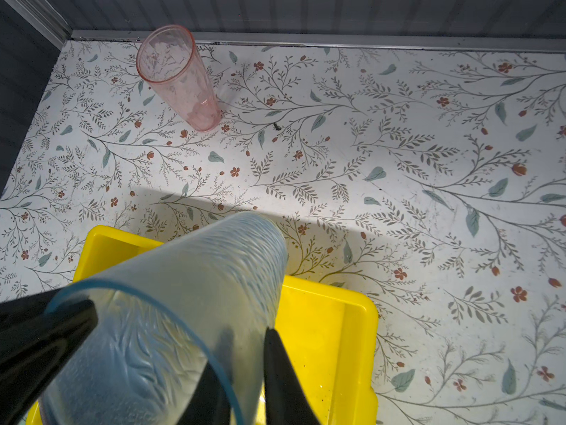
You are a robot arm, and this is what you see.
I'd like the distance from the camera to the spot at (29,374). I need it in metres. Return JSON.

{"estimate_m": 0.069}

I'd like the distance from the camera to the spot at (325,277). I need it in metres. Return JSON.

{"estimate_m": 0.350}

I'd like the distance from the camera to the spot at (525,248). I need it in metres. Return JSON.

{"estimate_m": 0.341}

